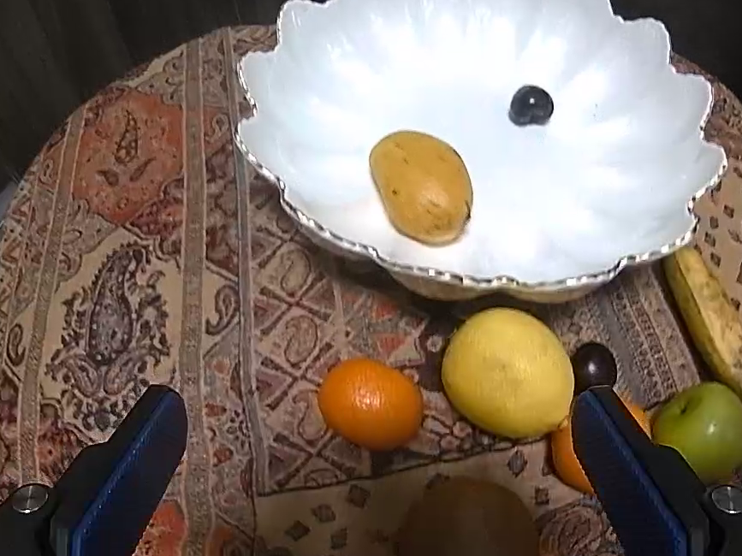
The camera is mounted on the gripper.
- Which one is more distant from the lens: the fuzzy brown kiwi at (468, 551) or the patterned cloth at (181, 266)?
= patterned cloth
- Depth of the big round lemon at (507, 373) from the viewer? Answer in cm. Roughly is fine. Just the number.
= 21
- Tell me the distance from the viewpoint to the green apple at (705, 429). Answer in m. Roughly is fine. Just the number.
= 0.19
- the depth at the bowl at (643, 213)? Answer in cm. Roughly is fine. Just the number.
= 28
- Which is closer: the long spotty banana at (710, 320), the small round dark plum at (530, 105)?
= long spotty banana
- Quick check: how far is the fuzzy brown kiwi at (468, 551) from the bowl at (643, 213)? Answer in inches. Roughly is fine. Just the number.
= 8
